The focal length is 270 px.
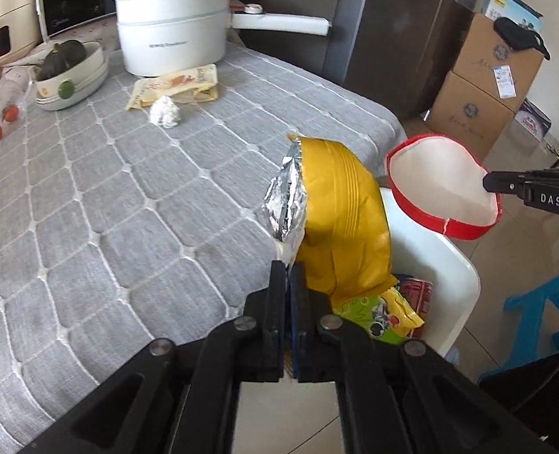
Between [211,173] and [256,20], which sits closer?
[211,173]

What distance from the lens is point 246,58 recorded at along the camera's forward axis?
1.553 feet

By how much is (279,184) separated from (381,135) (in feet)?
0.950

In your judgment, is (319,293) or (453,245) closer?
(319,293)

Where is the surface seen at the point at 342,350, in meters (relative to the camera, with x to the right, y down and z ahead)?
(0.017, 0.035, 0.069)

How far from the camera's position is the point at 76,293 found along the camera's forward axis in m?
0.182

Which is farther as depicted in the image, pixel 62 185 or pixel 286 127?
pixel 286 127

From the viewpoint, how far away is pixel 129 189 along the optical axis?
10.12 inches

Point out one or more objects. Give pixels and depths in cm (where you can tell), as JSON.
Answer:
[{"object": "yellow foil snack bag", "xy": [338, 215], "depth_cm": 12.6}, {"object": "squash", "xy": [55, 62]}, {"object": "white trash bin", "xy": [449, 263], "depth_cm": 33.7}, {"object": "white pot", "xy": [173, 30], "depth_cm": 32.1}, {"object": "blue stool", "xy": [528, 324]}, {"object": "grey checked tablecloth", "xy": [79, 197], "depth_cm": 23.9}]

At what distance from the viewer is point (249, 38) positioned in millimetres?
690

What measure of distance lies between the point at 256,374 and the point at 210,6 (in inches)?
18.85

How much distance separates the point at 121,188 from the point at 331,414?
0.488m

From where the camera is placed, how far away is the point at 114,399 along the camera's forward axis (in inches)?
1.92

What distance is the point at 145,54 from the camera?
13.57 inches

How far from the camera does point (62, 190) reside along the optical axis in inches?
9.50

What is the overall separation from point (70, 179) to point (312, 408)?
51.6cm

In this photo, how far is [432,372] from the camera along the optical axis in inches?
2.20

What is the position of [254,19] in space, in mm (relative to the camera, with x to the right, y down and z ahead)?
(-50, -383, 394)
